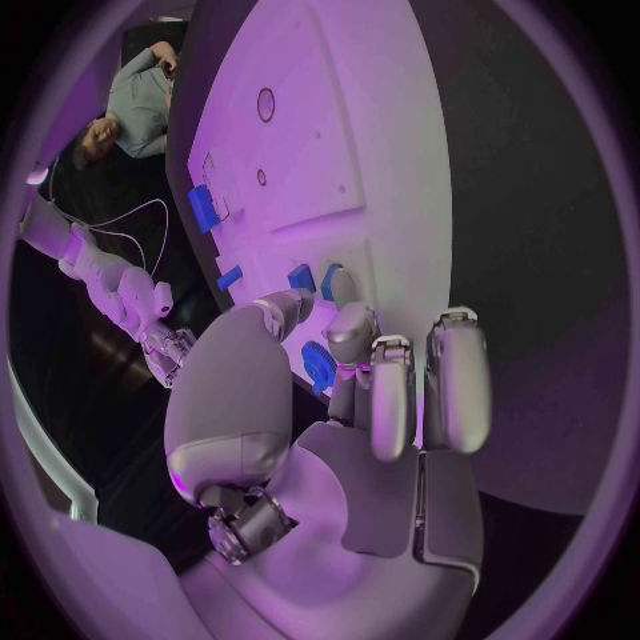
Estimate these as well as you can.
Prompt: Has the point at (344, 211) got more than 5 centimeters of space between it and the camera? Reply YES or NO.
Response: YES

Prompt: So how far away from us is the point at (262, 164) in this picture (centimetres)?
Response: 13.0

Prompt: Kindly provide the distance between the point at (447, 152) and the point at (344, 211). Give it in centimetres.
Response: 7.1

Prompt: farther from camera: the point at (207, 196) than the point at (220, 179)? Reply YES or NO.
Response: YES

